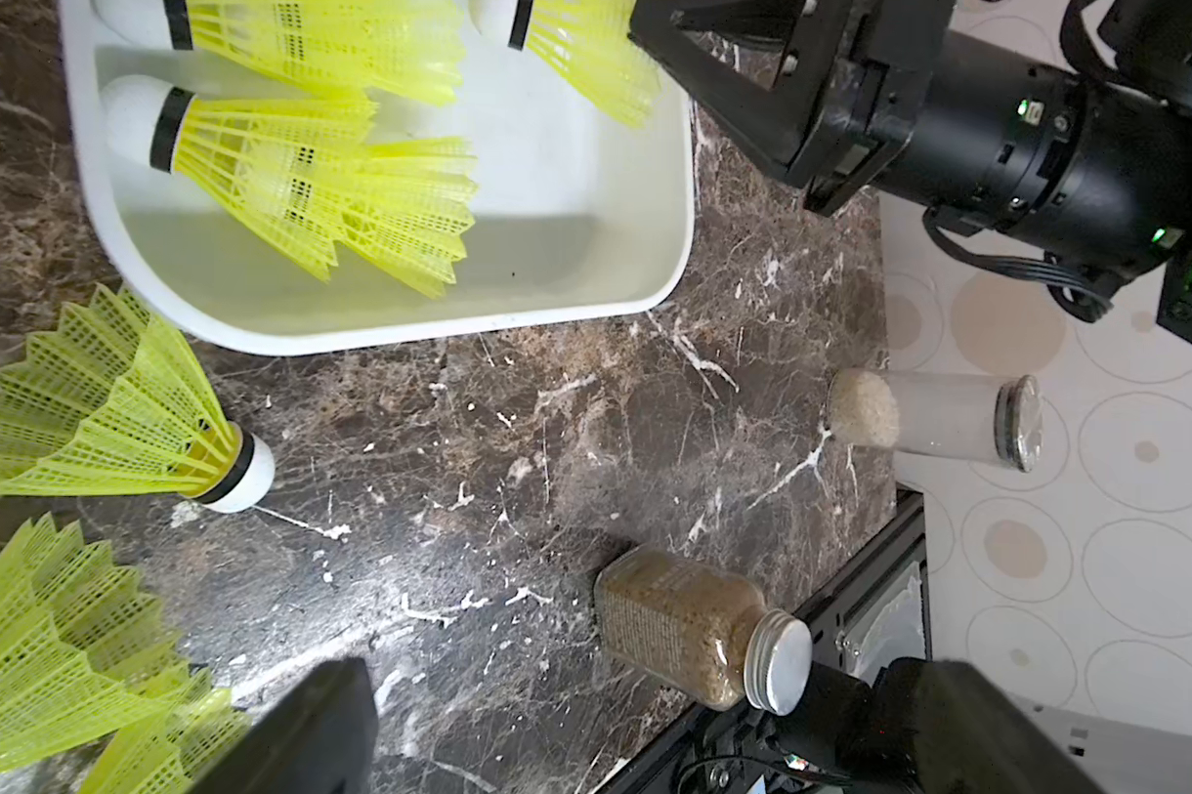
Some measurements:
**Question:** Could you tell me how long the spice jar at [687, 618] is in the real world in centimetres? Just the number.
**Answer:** 11.9

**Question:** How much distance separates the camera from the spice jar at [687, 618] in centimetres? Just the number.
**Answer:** 33.0

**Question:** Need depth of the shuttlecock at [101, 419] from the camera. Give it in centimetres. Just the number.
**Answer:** 17.3

